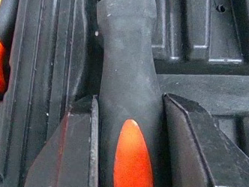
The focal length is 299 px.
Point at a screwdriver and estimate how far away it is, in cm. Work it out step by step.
Pixel: (126, 133)
Edge pixels: (102, 79), (157, 78)
Span in pixels = √((157 - 102)² + (79 - 78)²) = 55 px
Physical span ≈ 1.6 cm
Distance from the camera = focal length · physical span / span in pixels = 299 · 1.6 / 55 = 8.7 cm
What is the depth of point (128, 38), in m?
0.090
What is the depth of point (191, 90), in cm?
11.9
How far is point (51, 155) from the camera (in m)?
0.066
